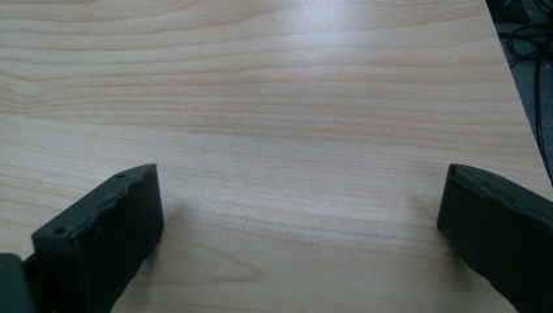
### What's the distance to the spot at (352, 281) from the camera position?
0.089 m.

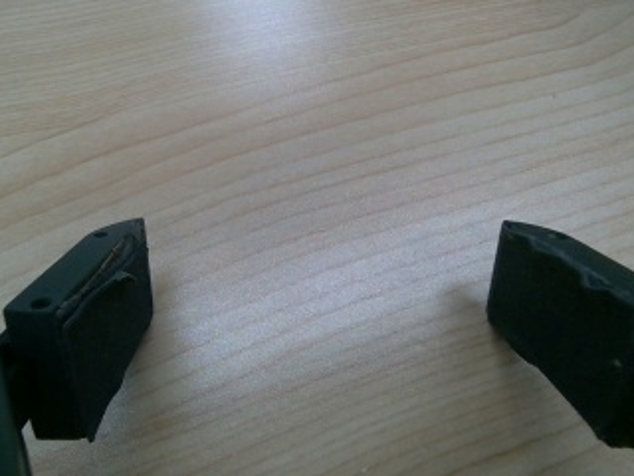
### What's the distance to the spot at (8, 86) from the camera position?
0.125 m.

